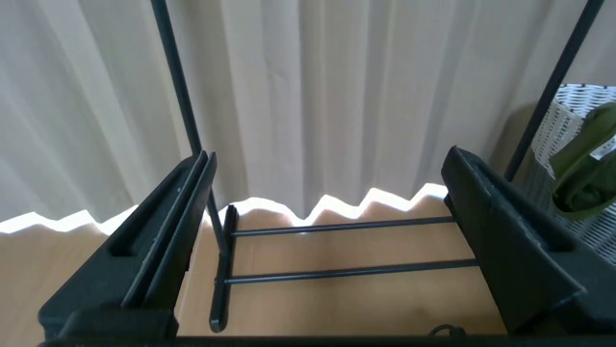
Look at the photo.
From where the camera is, is point [382, 298] the more distant one compared to point [42, 225]? -> no
how far between point [111, 200] and point [42, 225] -> roughly 0.358 metres
If you measured from the camera, would point [372, 33] or point [368, 224] be closer? -> point [372, 33]
So how far away from us is point [312, 26] in this picture? -> roughly 0.624 metres
How much distance lies between point [382, 298] and point [368, 224], point to point? -> roughly 0.238 metres
Farther one, point [217, 82] or point [111, 200]? -> point [111, 200]
Checking: how far is point [217, 82] from point [372, 33]? -> roughly 0.342 metres
